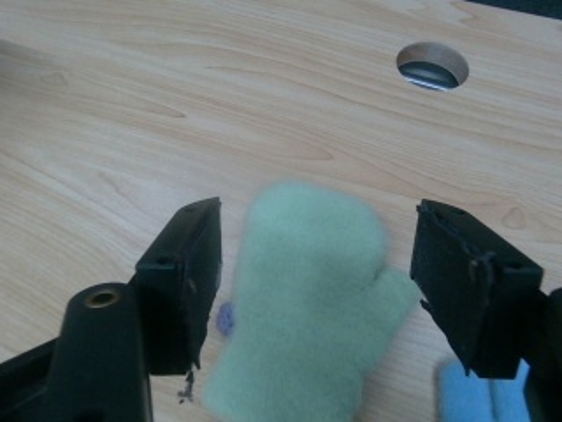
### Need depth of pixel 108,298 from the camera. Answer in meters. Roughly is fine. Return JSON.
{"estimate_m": 0.07}

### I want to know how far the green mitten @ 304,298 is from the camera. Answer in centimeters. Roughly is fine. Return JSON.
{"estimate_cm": 17}

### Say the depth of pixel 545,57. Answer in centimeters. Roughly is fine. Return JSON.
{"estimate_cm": 27}

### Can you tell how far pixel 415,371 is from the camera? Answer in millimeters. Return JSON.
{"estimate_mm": 168}

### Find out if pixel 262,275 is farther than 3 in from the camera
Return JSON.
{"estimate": true}

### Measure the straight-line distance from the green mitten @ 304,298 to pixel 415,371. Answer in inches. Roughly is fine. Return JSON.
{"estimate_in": 2}

